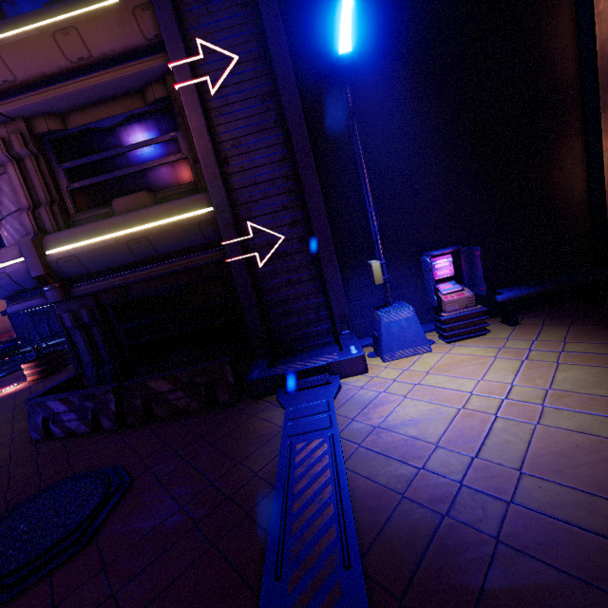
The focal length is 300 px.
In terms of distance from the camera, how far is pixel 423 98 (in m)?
6.93

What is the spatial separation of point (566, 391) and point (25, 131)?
12716 mm

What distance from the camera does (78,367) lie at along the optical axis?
12.1m

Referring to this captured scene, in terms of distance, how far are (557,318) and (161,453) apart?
8287 mm

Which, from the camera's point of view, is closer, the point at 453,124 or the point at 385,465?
the point at 385,465

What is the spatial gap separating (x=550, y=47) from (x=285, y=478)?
33.2ft

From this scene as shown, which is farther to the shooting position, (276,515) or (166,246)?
(166,246)

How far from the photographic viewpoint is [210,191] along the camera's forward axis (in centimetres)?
696

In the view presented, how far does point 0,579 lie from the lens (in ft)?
11.1

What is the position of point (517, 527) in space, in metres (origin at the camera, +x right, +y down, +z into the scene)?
(1.87, 1.96, 2.66)

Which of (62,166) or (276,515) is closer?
(276,515)

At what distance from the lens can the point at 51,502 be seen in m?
4.50

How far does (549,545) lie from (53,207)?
11.4m

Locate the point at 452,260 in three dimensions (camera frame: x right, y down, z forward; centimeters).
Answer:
(339, -99, 693)

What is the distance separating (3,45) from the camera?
22.2 feet

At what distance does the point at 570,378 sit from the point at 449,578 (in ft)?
11.8

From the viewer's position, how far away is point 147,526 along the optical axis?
3.72 m

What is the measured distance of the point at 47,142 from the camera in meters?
8.22

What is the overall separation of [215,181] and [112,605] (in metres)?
6.94

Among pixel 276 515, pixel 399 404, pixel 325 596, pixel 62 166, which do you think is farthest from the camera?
pixel 62 166

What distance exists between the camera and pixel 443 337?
672cm

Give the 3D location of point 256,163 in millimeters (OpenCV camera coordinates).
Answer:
(-1113, -3250, 7051)

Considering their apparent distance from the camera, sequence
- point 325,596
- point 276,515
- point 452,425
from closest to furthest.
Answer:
point 325,596 → point 276,515 → point 452,425
